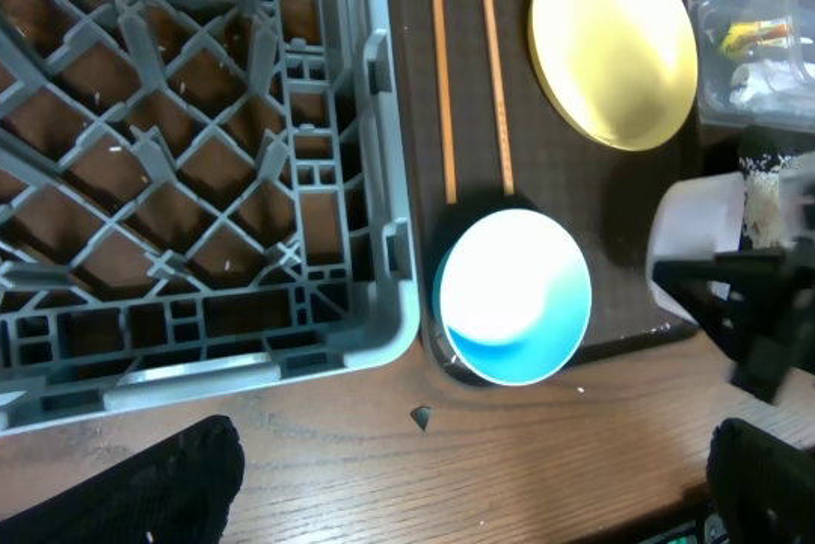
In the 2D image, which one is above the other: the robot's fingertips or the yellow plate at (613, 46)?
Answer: The yellow plate at (613, 46) appears above the robot's fingertips in the 2D image.
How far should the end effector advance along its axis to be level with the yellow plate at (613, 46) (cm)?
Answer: 41.0cm forward.
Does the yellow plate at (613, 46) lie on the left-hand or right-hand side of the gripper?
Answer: That's right.
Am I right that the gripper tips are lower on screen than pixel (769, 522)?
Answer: No.
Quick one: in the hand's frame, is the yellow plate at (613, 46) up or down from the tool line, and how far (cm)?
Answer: A correction of 6.2cm up.
